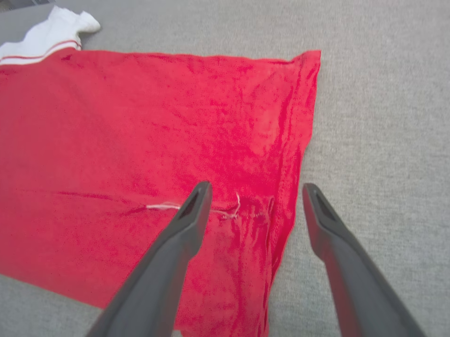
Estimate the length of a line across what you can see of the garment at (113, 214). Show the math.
Real size ≈ 23.8 cm
Edge pixels: (99, 307), (140, 53)
Size in pixels = √((140 − 99)² + (307 − 53)²) = 257 px
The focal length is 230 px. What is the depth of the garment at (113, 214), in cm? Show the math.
Distance from the camera = focal length × real size / size in pixels = 230 × 23.8 / 257 = 21.3 cm
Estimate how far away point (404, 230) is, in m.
0.144
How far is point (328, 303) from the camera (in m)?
0.137
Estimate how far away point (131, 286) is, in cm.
6.0
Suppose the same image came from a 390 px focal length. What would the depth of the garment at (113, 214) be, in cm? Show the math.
Distance from the camera = focal length × real size / size in pixels = 390 × 23.8 / 257 = 36.1 cm
